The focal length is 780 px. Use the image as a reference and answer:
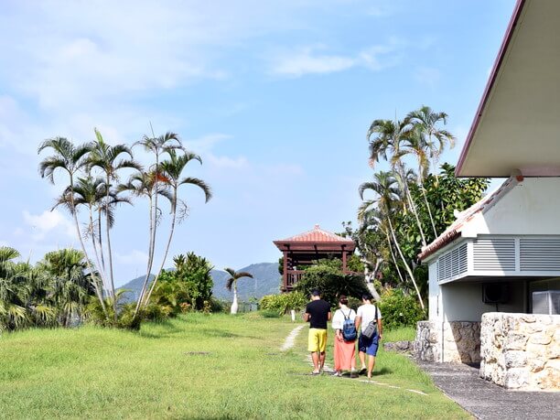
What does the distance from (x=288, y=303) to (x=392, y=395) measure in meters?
31.4

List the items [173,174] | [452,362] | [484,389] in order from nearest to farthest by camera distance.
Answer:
1. [484,389]
2. [452,362]
3. [173,174]

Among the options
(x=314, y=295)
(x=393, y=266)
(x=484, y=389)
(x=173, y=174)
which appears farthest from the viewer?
(x=393, y=266)

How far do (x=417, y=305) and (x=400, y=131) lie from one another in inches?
243

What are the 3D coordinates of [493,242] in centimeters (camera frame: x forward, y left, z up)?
(1473, -403, -62)

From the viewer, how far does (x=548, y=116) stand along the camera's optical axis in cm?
1287

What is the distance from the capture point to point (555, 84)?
39.4ft

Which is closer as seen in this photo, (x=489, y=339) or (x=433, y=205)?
(x=489, y=339)

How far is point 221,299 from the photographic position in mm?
49469

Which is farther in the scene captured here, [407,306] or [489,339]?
[407,306]

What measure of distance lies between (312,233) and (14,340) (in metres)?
32.1

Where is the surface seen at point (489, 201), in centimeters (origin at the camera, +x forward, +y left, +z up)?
(1492, -400, 16)

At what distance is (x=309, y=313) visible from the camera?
14.7m

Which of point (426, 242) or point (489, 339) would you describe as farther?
point (426, 242)

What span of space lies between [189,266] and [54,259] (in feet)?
57.9

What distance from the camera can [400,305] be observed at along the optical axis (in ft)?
85.0

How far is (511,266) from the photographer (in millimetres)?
14578

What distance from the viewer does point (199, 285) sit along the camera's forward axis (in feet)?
137

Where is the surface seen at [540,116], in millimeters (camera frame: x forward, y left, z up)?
(12891, -4297, 1541)

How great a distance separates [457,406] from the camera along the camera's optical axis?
33.7 feet

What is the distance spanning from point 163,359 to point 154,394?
5.46m

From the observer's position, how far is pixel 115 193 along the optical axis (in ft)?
81.8

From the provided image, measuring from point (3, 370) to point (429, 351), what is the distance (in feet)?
30.6
